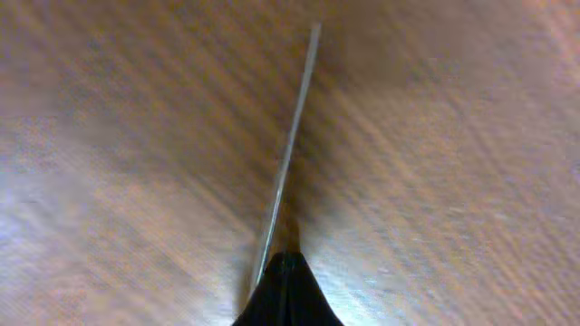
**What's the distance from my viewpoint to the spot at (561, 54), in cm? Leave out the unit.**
8.4

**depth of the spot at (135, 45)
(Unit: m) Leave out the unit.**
0.079

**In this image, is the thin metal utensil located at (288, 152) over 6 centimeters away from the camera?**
yes

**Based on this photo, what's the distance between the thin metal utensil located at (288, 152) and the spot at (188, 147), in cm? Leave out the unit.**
2.9

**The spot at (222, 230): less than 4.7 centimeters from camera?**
no

